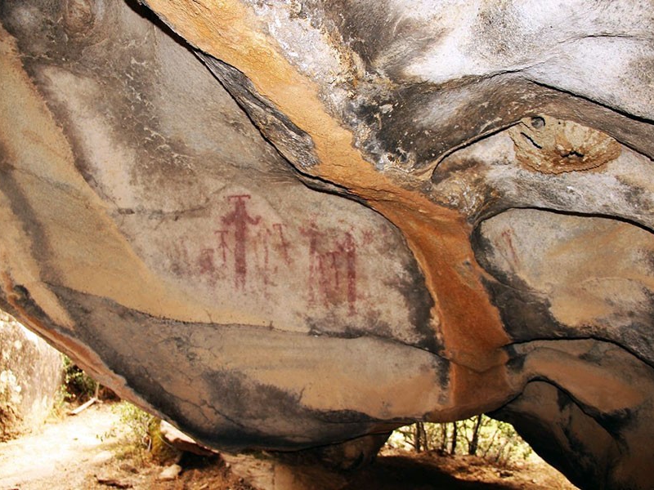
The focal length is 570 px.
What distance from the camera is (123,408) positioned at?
5055mm

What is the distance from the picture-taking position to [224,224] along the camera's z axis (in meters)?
2.31

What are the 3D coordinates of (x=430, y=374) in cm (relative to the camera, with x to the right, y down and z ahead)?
(45, 56, 248)

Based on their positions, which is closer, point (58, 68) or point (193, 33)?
point (193, 33)

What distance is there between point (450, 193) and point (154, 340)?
4.53 ft

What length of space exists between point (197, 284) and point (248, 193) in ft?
1.39

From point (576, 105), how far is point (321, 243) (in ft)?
3.98

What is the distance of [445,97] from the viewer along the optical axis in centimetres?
133

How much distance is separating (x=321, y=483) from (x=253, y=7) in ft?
9.75

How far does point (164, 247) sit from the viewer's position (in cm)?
229

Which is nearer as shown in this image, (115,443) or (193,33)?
(193,33)

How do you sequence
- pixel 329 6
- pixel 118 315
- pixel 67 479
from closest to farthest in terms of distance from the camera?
pixel 329 6 < pixel 118 315 < pixel 67 479

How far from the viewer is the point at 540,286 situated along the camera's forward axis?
2.06 m

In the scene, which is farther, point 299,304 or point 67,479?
point 67,479

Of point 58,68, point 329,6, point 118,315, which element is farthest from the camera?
point 118,315

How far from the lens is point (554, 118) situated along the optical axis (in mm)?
1520

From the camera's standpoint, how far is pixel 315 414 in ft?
8.25

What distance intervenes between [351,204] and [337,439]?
3.58 feet

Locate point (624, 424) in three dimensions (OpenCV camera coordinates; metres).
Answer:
(1.25, 0.75, 2.42)

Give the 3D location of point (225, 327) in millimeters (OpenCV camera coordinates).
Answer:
(-436, 356, 2452)

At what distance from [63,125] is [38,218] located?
357 mm

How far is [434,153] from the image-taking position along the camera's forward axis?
1.49 m

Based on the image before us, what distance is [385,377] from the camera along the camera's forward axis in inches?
98.0
